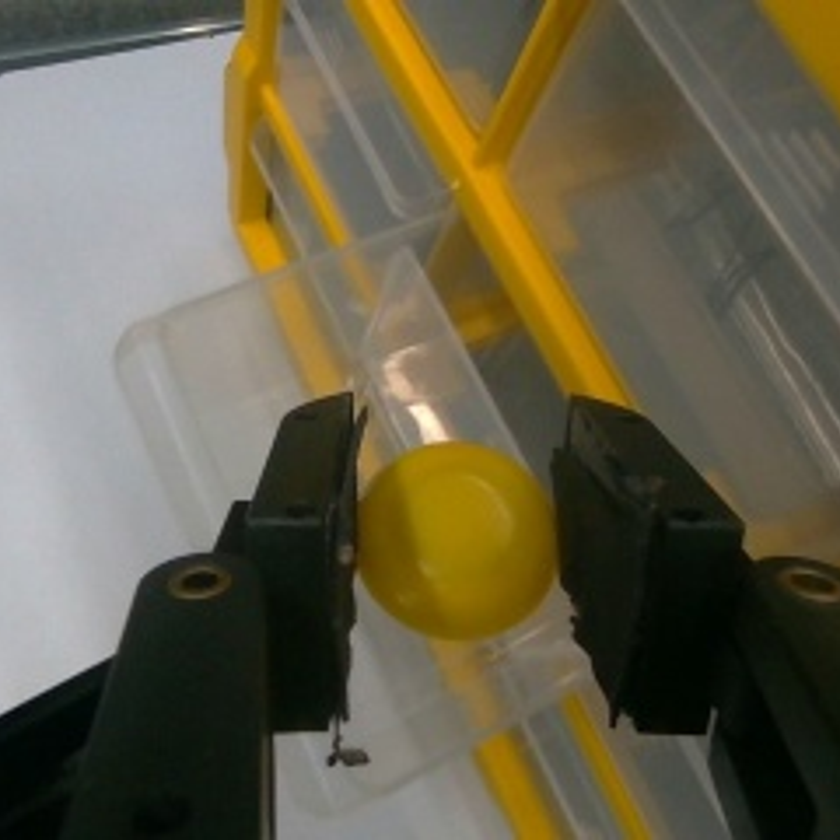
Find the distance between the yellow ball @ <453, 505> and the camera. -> 86 mm.
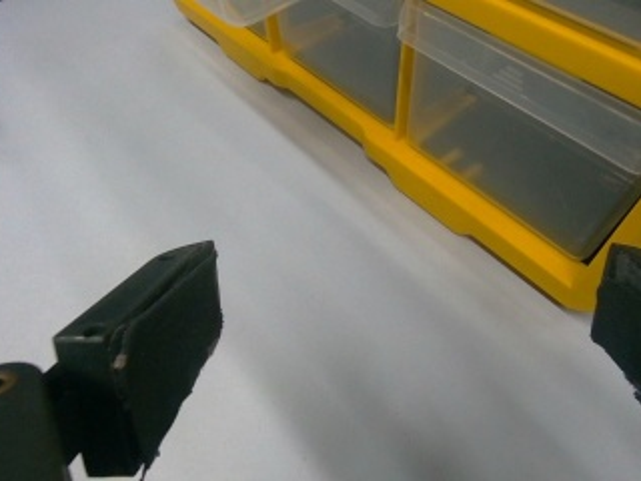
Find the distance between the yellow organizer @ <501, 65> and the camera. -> 160 mm.
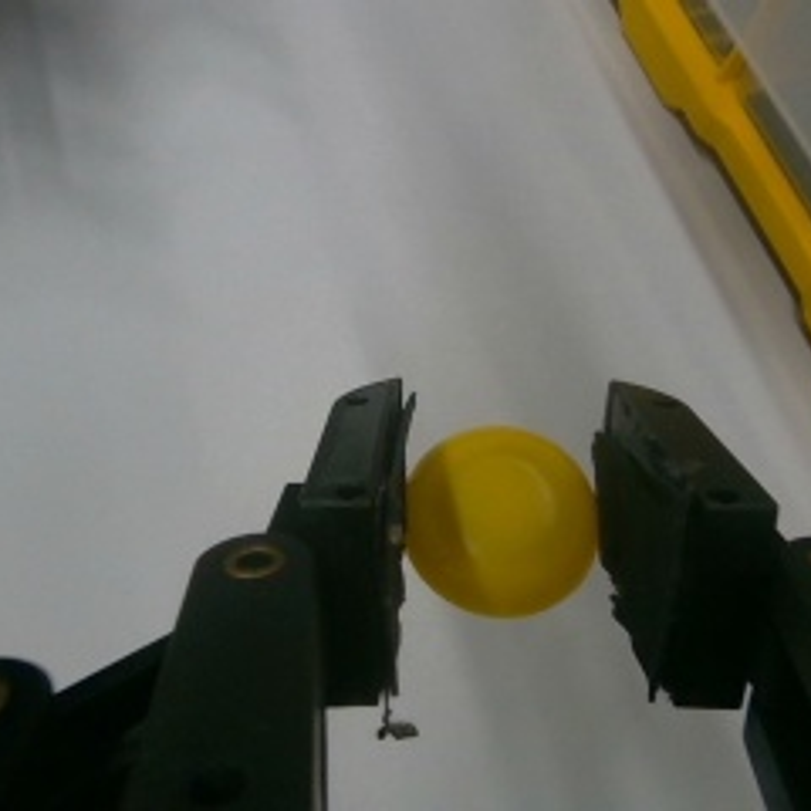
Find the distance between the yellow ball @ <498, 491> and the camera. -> 87 mm.
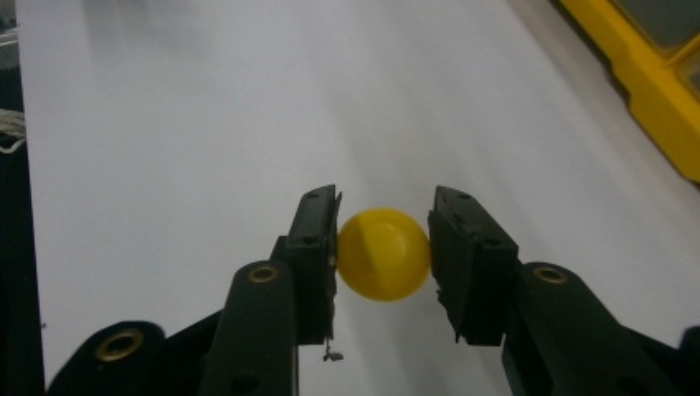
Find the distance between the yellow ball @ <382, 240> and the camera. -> 87 mm.
